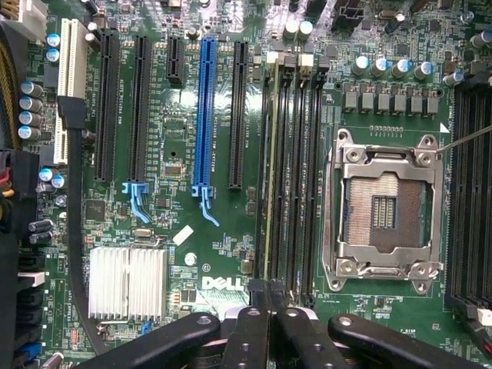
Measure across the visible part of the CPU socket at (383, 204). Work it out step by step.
Physical size: about 8.3 cm
Endpoints: (381, 278), (386, 147)
Size in the image = sqrt((386 - 381)^2 + (278 - 147)^2) = 131 px
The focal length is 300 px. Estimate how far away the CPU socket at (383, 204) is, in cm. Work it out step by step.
Depth = focal length * physical size / size in the image = 300 * 8.3 / 131 = 19.0 cm
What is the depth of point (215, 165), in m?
0.19
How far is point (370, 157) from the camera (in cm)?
19.2
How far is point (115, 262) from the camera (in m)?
0.18
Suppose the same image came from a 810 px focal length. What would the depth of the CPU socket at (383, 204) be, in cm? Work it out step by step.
Depth = focal length * physical size / size in the image = 810 * 8.3 / 131 = 51.3 cm
